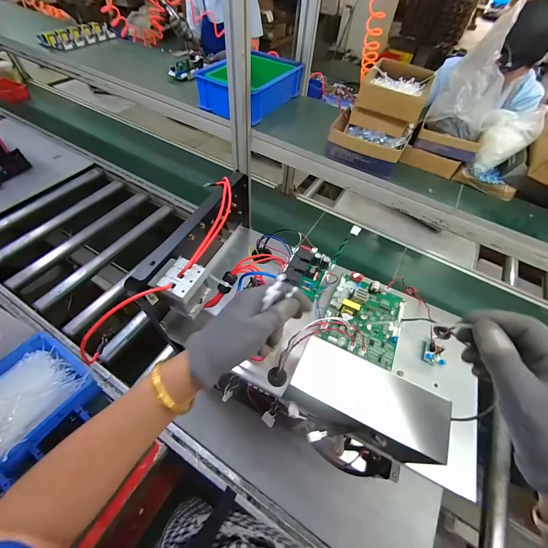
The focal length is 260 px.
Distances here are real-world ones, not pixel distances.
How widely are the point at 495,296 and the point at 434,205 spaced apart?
0.646m

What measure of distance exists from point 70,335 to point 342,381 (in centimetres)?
83.9

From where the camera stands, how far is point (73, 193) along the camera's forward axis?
117.5cm

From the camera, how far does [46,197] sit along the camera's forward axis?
3.715 feet

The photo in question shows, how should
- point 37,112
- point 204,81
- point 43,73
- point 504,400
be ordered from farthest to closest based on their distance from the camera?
1. point 43,73
2. point 37,112
3. point 204,81
4. point 504,400

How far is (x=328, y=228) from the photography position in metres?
1.140

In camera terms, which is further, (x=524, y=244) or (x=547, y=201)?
(x=547, y=201)

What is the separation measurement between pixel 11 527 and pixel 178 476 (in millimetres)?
851

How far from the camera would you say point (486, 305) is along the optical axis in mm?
1002

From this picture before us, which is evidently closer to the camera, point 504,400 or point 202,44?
point 504,400

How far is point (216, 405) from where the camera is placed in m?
0.672

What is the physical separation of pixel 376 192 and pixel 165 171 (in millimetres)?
1028

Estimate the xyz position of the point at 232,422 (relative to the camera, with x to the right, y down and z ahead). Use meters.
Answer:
(-0.107, 0.384, 0.681)

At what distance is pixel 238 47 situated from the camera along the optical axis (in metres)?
0.565

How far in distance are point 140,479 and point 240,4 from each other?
1.000 meters

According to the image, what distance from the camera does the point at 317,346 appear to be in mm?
338

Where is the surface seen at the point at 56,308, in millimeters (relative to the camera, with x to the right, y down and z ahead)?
(-922, 148, 1114)

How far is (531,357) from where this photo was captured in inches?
8.71

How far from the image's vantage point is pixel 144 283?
1.200 ft

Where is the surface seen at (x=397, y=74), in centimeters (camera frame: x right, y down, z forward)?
(30.7, -49.8, 65.7)

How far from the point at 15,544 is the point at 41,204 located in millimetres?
1281

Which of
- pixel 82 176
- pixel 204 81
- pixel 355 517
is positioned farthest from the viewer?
pixel 82 176
